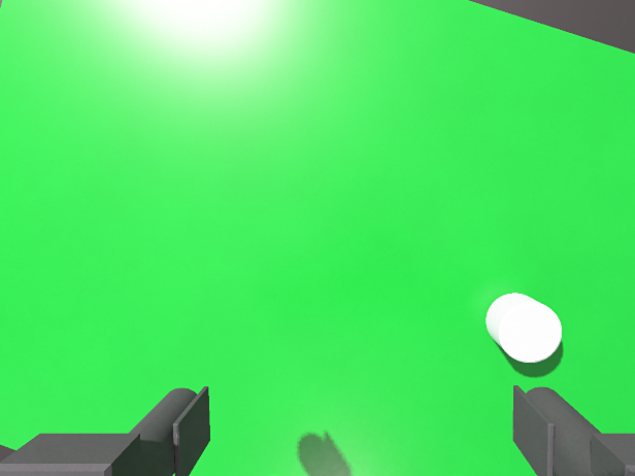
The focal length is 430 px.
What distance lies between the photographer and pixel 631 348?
195mm

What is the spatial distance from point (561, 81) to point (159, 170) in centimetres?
19.3

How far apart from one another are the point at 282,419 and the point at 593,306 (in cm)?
15.9

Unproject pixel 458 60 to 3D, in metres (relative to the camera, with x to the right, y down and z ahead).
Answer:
(0.065, -0.082, 0.194)

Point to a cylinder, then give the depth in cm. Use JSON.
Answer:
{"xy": [524, 328], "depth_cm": 17.9}

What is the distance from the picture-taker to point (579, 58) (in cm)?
18.9

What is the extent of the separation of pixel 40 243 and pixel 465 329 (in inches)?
8.39

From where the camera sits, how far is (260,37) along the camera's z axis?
20.3cm

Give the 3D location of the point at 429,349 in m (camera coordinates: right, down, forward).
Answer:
(0.054, 0.054, 0.205)

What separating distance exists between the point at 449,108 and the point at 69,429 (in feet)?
0.811

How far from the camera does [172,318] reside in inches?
8.57

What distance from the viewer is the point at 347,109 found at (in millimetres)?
201

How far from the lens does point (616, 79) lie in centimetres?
18.8

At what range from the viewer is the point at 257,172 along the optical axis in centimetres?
20.8

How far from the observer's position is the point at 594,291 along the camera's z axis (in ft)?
0.640
